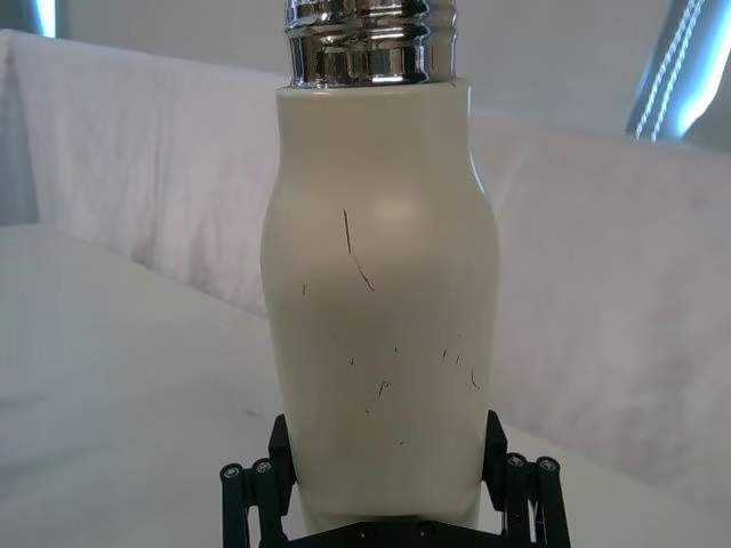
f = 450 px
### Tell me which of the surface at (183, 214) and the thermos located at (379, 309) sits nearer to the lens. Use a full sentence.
Comparing the surface at (183, 214) with the thermos located at (379, 309), the nearer to the camera is the thermos located at (379, 309).

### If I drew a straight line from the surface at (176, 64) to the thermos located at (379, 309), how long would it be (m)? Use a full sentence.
The direct distance between the surface at (176, 64) and the thermos located at (379, 309) works out to 0.709 m.

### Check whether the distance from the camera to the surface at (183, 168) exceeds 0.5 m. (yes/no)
yes

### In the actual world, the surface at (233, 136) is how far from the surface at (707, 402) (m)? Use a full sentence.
The actual distance between the surface at (233, 136) and the surface at (707, 402) is close to 0.645 m.

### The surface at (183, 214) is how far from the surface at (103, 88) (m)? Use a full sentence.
The distance from the surface at (103, 88) to the surface at (183, 214) is 0.254 m.

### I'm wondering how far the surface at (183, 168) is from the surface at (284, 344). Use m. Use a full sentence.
Measured point to point, the surface at (284, 344) and the surface at (183, 168) are 0.642 m apart.

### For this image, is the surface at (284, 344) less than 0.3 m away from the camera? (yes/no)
yes

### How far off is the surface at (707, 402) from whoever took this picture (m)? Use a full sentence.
Measured from the camera, the surface at (707, 402) is 0.436 m away.

